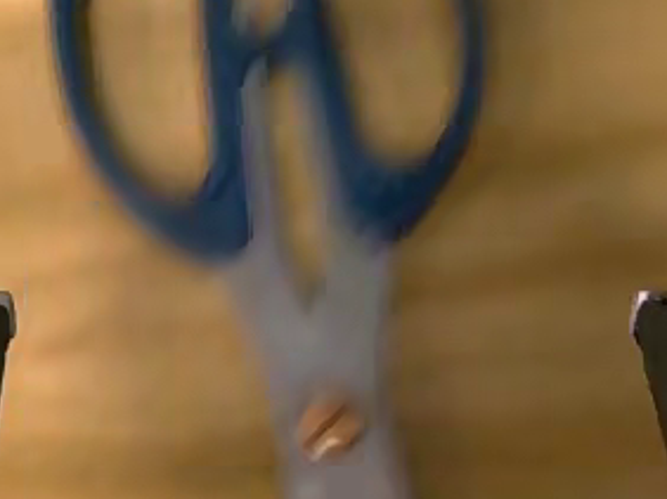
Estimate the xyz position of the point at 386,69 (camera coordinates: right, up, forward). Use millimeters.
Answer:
(9, 33, 171)

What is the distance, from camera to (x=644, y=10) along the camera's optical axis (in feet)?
0.564

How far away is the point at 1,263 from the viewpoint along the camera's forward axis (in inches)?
6.31

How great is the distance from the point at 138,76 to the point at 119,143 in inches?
0.56

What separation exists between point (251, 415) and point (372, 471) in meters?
0.022

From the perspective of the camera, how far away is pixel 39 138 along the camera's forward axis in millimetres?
169

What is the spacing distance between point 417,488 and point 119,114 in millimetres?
85

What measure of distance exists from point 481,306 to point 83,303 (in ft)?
0.219

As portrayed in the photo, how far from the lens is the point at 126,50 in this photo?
0.573 feet

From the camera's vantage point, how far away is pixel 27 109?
17.1 cm

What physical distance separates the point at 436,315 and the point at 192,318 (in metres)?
0.040

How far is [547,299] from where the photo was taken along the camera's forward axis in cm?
15.2

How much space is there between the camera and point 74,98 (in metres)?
0.170

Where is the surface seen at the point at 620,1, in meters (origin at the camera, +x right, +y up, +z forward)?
(0.052, 0.045, 0.173)

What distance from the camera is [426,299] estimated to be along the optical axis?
6.08 inches

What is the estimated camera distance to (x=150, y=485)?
146 millimetres

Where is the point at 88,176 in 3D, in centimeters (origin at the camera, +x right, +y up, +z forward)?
(-4.5, 1.3, 16.6)

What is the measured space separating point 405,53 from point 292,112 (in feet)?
0.078
